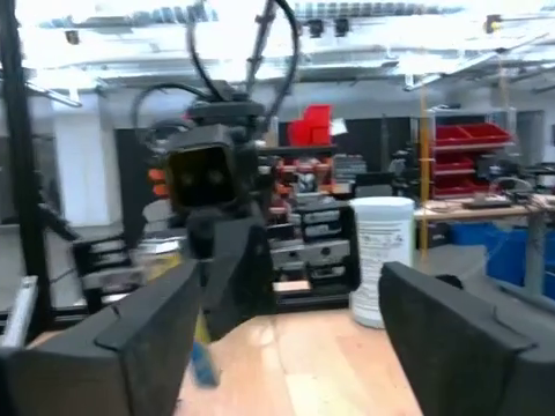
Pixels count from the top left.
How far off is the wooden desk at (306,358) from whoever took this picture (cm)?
54.4 cm
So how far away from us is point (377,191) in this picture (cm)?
225.9 cm
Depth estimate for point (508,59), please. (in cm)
517.0 cm
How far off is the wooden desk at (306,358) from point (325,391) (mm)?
81 mm
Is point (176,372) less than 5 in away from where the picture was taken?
yes
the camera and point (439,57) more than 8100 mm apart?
no
